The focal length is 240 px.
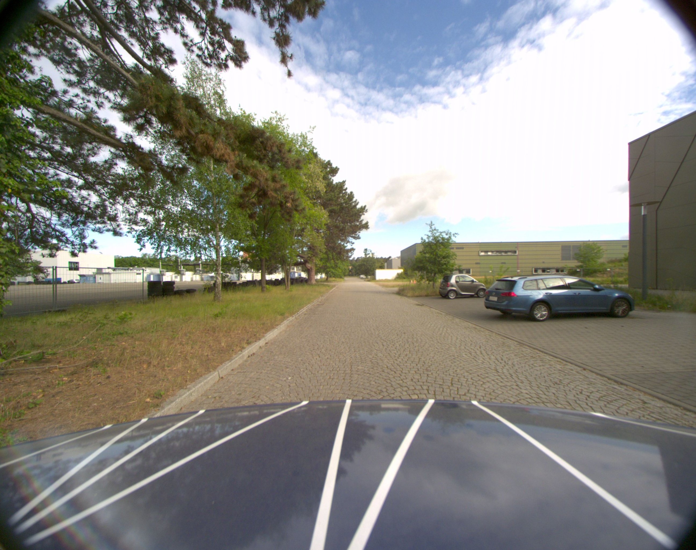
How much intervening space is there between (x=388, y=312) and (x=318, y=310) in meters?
3.55

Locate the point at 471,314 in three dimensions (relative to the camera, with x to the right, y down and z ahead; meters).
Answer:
(5.26, 1.59, 10.50)

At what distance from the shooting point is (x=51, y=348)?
4452 mm

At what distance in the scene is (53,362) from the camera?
3.76 m

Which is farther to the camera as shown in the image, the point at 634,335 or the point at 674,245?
the point at 674,245

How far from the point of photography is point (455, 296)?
15275 millimetres

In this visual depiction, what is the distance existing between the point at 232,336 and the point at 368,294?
15931 mm

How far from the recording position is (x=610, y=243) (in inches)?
2734

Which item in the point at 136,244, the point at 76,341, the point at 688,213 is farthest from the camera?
the point at 688,213

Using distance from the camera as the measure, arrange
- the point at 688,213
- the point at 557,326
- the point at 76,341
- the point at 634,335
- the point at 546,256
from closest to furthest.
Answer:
the point at 76,341 < the point at 634,335 < the point at 557,326 < the point at 688,213 < the point at 546,256

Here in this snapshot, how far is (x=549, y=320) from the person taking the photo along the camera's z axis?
25.6 feet

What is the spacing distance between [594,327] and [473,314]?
12.2ft

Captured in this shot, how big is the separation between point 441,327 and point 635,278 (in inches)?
715

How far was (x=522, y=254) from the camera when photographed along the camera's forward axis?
229ft

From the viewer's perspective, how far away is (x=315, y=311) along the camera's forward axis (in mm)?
12068

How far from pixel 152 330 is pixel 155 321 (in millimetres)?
1670

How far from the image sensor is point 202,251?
12170mm

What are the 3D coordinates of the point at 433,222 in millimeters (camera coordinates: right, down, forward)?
(6706, -4383, 19556)

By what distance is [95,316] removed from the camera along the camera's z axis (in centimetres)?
777

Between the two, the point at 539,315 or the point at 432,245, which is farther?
the point at 432,245

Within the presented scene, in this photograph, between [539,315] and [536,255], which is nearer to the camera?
[539,315]

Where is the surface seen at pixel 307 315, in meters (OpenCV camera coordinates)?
(-1.86, 1.68, 10.94)

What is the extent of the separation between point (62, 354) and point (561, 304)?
12195 millimetres
